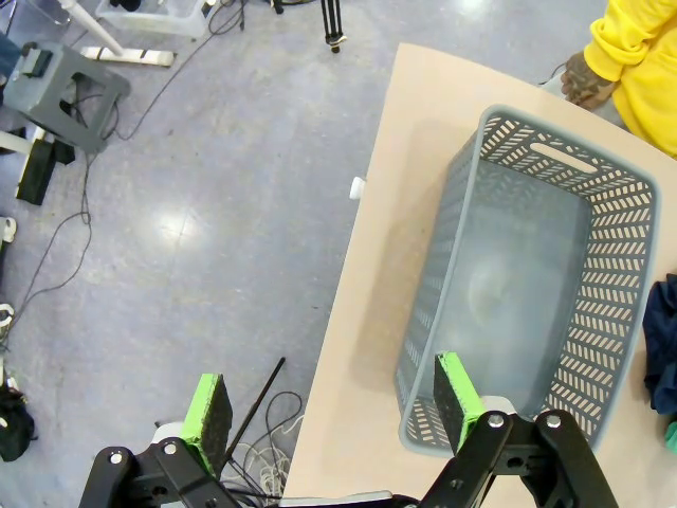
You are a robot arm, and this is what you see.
[INFO] the spot at <394, 417> z-depth (meters): 0.4
[INFO] the spot at <206, 80> z-depth (meters): 1.3
[INFO] the spot at <285, 436> z-depth (meters): 1.3
